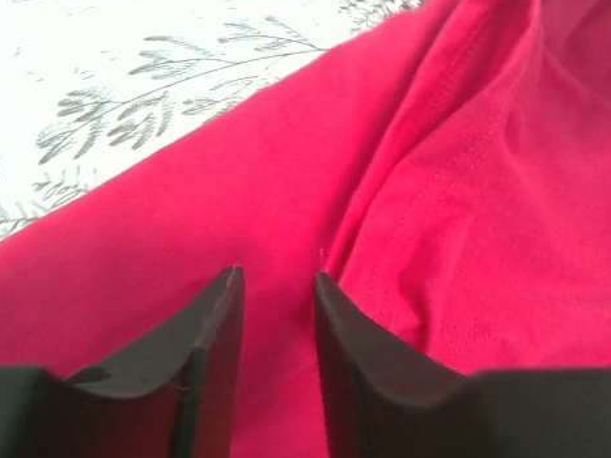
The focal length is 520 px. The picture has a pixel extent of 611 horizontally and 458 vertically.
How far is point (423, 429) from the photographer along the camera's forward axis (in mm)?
45

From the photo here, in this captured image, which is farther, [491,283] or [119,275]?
[491,283]

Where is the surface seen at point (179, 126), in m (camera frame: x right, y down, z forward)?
(-0.043, -0.035, 0.174)

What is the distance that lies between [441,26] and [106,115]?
12.7cm

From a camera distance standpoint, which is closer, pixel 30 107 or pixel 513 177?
pixel 30 107

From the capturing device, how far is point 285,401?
0.171 m

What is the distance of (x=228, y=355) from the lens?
11.6 cm

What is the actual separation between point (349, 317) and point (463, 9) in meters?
0.131

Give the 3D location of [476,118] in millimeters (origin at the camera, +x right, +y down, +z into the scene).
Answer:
(59, -38, 178)

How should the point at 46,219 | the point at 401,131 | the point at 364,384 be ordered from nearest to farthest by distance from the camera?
the point at 364,384 → the point at 46,219 → the point at 401,131

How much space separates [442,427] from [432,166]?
14.8 centimetres

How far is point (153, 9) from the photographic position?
174 mm

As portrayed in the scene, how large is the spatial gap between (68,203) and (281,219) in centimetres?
7.0

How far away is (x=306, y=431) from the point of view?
17.2 cm

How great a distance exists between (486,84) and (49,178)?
0.503 ft

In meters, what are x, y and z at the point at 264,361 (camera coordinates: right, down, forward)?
(-0.013, 0.044, 0.169)

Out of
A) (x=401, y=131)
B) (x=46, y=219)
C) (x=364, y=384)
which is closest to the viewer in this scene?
(x=364, y=384)

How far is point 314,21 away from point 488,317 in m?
0.126

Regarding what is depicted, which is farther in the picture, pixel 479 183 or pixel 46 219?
pixel 479 183

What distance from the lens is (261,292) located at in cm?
17.0

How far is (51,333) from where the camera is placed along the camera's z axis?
15.1cm

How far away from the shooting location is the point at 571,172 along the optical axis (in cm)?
20.4

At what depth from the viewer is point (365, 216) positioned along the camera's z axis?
174mm
